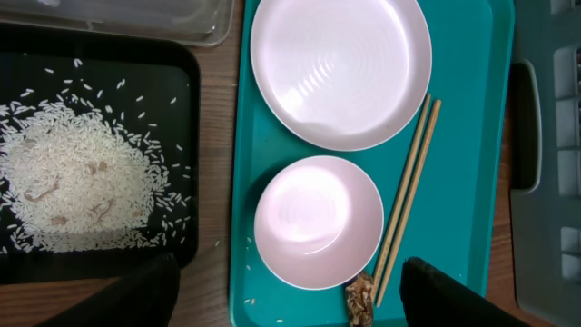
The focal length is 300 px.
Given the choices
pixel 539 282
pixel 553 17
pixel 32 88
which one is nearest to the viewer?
pixel 32 88

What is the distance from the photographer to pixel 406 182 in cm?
32.4

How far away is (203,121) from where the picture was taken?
277 millimetres

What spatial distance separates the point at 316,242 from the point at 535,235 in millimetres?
270

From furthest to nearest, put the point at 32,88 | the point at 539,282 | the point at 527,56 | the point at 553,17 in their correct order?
the point at 539,282 > the point at 527,56 > the point at 553,17 > the point at 32,88

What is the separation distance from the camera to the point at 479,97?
0.346 metres

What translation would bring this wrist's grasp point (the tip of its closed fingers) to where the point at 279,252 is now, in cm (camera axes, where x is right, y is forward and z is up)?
(-1.1, 18.8, -5.0)

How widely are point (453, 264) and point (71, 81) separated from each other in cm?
44.0

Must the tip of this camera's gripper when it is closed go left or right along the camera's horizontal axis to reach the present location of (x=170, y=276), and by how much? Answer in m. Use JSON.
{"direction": "left", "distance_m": 0.036}

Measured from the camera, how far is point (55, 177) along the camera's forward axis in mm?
241

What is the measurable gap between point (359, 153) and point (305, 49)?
120 mm

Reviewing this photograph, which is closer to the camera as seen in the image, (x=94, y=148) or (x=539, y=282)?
(x=94, y=148)

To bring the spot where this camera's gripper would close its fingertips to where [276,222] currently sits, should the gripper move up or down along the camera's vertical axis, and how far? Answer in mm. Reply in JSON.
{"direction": "down", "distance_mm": 23}

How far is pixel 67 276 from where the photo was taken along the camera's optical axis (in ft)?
0.791

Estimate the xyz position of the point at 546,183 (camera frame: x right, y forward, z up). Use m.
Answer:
(0.289, 0.331, -0.021)

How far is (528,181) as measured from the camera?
34.9 centimetres

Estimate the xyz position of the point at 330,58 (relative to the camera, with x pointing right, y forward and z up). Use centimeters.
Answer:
(3.9, 29.4, 10.5)

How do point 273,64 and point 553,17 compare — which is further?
point 553,17

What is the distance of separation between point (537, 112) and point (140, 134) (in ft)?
1.369

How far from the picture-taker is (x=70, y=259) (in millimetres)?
252

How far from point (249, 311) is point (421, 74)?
30.0 centimetres

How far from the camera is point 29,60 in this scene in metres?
0.239

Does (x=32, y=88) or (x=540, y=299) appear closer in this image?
(x=32, y=88)

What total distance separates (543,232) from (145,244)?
435 mm

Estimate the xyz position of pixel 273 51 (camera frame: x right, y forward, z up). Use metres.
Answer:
(-0.017, 0.277, 0.106)

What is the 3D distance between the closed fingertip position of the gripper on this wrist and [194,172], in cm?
18.7

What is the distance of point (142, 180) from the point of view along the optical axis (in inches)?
10.41
